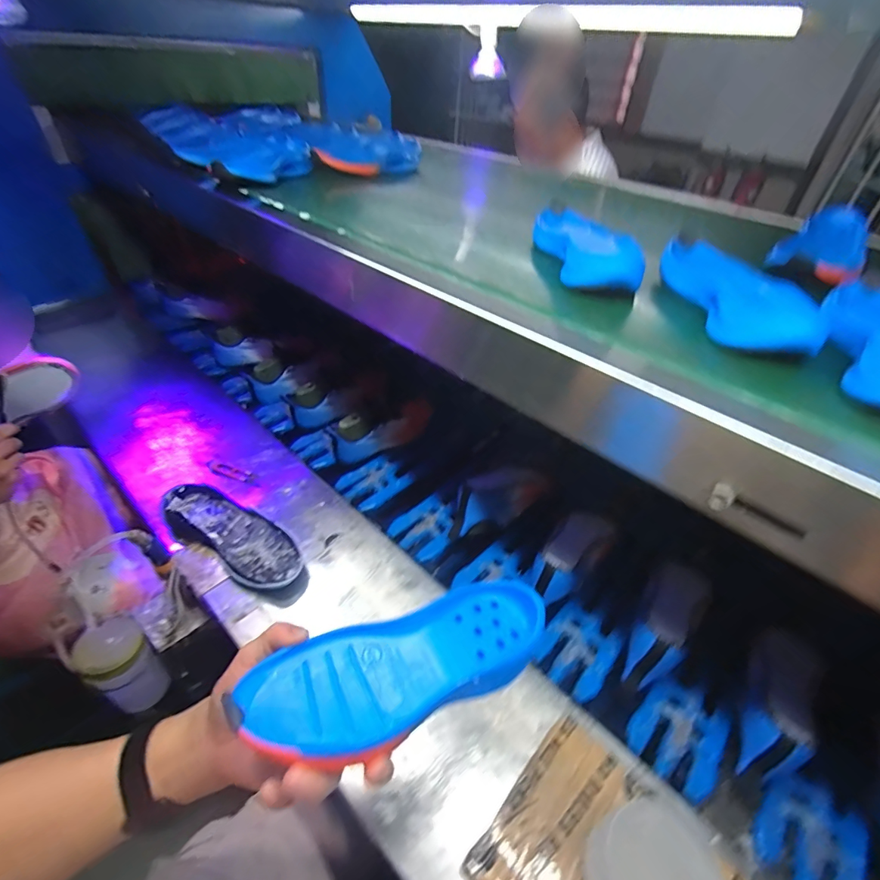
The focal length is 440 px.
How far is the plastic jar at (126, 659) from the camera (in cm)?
60.5
